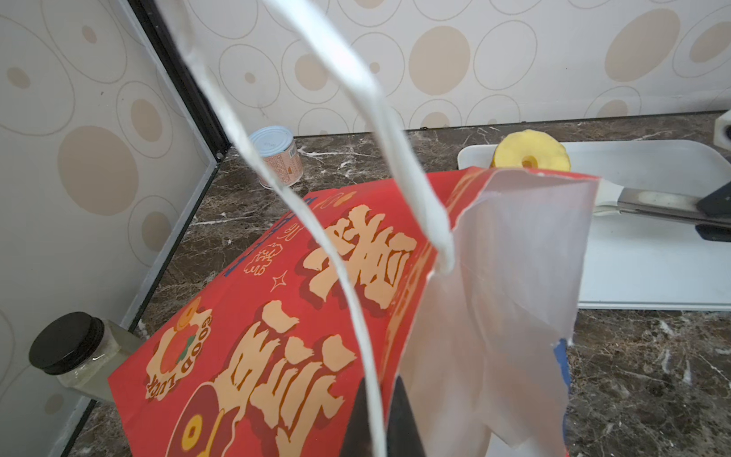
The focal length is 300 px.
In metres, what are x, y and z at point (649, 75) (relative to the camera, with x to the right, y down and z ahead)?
(0.504, -0.253, 0.500)

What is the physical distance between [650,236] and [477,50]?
1.182 ft

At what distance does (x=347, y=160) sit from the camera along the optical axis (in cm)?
51.7

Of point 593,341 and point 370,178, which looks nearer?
point 593,341

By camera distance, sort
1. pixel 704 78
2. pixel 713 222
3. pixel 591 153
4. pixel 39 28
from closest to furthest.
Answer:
pixel 713 222, pixel 39 28, pixel 591 153, pixel 704 78

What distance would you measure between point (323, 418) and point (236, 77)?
58.0 cm

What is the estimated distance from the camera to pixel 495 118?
568 millimetres

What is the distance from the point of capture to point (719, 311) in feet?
0.969

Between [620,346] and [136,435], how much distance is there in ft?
1.281

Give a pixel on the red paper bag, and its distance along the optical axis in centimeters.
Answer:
(256,326), 15.1 centimeters

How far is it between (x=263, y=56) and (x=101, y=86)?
0.747ft

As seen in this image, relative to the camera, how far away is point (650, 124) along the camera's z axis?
49.4cm

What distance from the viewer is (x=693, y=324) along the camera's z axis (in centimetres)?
29.2

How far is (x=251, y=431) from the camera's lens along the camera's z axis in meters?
0.117

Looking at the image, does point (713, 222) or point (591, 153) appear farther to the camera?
point (591, 153)

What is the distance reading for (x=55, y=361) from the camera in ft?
0.773

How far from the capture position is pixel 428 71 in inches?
20.46

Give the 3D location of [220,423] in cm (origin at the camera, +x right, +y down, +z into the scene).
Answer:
(-5.9, 7.4, 12.7)
